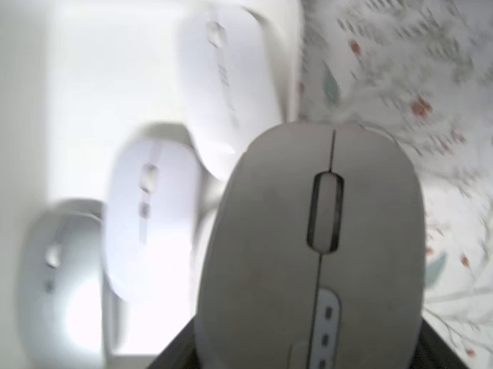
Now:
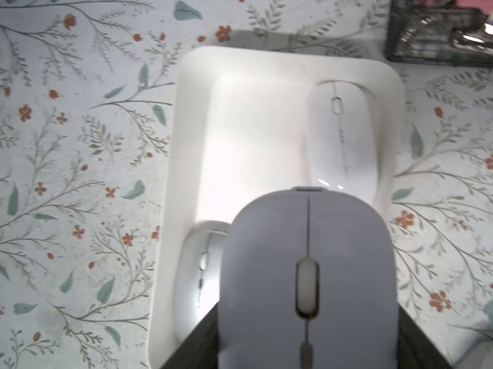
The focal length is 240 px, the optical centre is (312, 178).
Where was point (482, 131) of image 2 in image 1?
[406, 70]
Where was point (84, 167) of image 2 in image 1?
out of view
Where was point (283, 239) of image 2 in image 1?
moved
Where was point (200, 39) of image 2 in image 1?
out of view
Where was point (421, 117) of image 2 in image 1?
[334, 54]
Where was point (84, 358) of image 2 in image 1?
out of view
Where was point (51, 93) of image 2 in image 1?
out of view
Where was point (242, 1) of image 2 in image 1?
out of view
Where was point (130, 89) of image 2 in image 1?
out of view
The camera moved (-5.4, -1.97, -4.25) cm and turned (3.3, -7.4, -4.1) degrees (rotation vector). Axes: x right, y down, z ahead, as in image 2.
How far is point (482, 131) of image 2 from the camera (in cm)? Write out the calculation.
In image 1: (406, 70)
Lens distortion: small, but non-square pixels can throw off triangulation
Depth by eye: about 21.3 cm
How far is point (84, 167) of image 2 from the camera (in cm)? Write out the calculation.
In image 1: out of view, so can't triangulate
Depth by eye: about 25.2 cm
